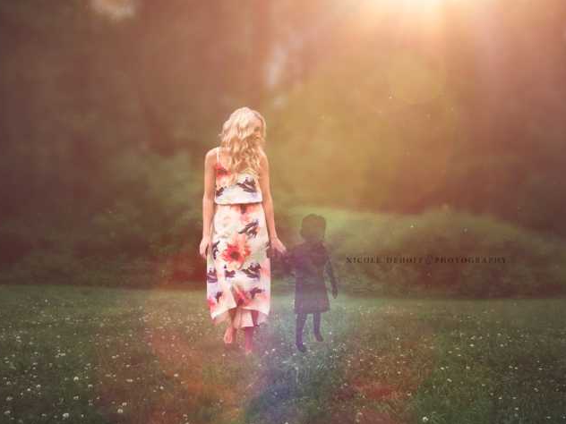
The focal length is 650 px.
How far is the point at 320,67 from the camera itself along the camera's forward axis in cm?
2306

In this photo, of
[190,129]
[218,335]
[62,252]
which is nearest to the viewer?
[218,335]

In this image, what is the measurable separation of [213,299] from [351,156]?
14.4m

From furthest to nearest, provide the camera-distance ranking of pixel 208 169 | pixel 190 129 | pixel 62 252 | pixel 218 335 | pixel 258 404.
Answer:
pixel 190 129 > pixel 62 252 > pixel 218 335 > pixel 208 169 > pixel 258 404

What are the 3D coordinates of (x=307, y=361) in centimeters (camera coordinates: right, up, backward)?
(29, -174, -755)

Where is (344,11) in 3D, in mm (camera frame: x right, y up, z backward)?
(2177, 7136, -22765)

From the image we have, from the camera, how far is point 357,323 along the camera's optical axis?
1007cm

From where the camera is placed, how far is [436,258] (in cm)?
1553

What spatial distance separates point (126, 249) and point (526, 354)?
36.3 feet

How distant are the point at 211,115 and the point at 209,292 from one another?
555 inches

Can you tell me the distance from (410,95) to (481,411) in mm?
16954

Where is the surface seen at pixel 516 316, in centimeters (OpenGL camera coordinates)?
(403, -180, -1117)

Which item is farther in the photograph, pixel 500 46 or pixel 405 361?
pixel 500 46

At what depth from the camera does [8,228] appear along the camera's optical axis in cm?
1702

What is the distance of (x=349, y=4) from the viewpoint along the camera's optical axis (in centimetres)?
2265

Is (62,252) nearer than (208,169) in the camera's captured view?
No

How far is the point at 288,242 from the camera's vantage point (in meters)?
15.8

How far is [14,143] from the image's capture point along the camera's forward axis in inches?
703

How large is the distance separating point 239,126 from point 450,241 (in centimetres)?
979

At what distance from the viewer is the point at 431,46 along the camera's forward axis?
857 inches

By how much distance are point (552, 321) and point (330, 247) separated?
20.3 ft

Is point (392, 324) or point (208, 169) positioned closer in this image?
point (208, 169)

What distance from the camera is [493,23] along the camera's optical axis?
21.9 meters
